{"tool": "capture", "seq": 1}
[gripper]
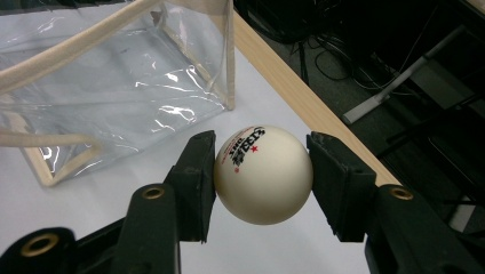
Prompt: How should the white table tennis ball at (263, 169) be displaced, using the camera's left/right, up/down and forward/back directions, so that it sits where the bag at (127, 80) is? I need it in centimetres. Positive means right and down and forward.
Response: -17.0, -9.1, 26.6

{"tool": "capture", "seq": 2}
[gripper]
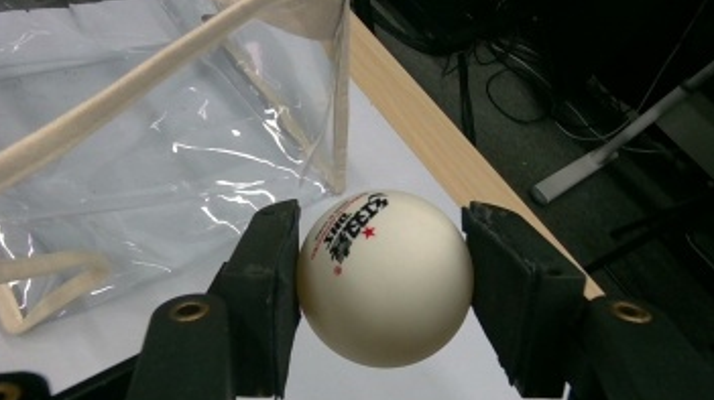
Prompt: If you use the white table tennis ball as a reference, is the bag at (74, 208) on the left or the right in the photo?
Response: left

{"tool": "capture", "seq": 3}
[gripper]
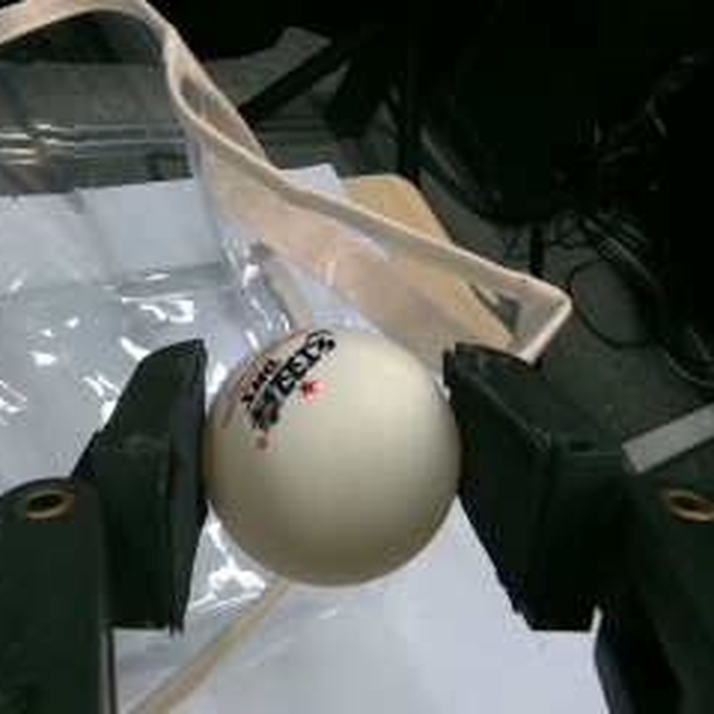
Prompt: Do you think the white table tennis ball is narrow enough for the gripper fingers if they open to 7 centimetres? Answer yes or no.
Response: Yes

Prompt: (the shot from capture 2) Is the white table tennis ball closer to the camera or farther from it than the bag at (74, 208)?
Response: closer

